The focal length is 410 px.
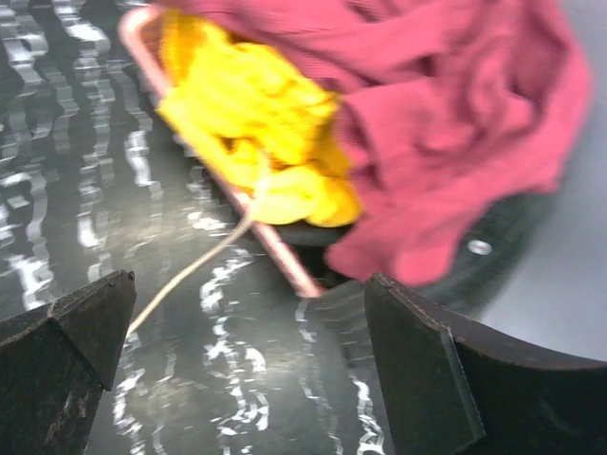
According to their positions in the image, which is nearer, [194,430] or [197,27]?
[197,27]

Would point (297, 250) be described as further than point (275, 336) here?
No

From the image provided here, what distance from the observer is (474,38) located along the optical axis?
25.7 cm

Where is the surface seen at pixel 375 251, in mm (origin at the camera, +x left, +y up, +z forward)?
(-45, -16, 267)

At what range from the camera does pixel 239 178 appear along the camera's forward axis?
29.6 centimetres

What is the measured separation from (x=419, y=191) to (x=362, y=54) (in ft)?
0.295

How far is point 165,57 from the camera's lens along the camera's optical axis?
301 mm

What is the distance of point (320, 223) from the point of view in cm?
31.9

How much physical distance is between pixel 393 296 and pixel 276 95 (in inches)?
7.00

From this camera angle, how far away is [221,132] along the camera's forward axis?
0.952 feet

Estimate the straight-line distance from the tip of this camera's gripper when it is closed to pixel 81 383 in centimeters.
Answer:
6.3

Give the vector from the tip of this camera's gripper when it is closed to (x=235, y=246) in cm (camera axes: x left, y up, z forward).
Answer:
(4.5, 0.0, 24.5)

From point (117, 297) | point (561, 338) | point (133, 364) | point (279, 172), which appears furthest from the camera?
point (561, 338)

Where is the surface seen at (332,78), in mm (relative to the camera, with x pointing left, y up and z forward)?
(-16, 84, 234)

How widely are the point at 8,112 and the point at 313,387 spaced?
382 mm

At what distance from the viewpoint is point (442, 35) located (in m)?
0.247

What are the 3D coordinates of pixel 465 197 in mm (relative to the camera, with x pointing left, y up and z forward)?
(-91, 17, 240)

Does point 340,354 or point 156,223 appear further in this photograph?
point 340,354

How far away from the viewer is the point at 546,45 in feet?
0.829

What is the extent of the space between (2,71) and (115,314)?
0.345 m

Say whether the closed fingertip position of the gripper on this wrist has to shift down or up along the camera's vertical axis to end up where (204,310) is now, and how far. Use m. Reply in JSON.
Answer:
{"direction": "down", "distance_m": 0.059}

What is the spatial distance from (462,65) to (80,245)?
33.1 centimetres

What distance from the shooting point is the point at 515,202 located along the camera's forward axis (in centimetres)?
33.7

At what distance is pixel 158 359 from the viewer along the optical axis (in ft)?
1.194

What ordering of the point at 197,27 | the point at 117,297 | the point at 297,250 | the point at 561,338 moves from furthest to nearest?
the point at 561,338
the point at 297,250
the point at 197,27
the point at 117,297

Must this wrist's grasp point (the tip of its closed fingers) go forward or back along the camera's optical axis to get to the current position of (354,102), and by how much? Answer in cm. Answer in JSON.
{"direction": "forward", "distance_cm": 8.7}

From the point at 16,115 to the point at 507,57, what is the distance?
0.388 metres
